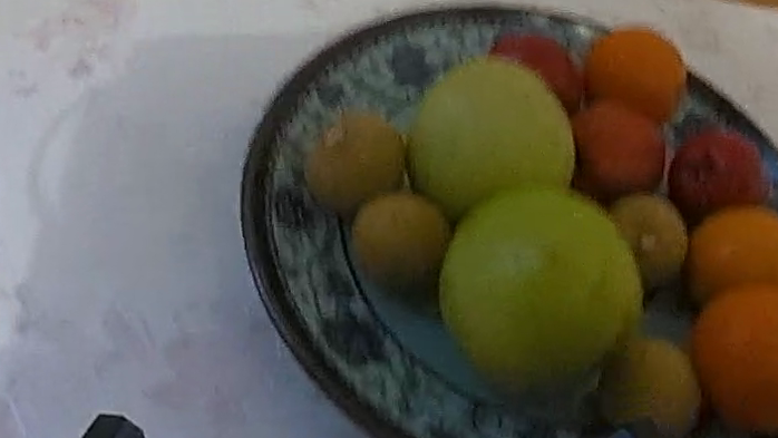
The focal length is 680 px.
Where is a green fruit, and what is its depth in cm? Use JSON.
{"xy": [489, 127], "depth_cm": 15.7}
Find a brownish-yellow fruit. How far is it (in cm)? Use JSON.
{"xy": [359, 157], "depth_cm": 16.7}
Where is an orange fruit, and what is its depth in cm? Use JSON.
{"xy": [756, 358], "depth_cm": 13.0}
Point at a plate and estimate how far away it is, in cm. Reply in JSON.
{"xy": [385, 358], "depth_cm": 15.6}
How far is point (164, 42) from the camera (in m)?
0.23
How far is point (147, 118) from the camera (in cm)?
20.9
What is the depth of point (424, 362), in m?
0.16
